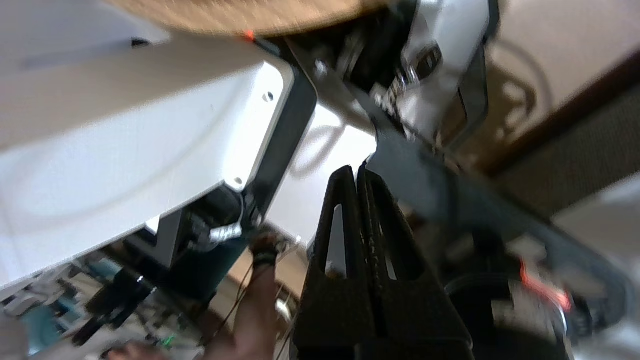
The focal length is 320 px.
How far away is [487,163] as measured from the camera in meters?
0.730

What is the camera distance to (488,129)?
2.271 ft
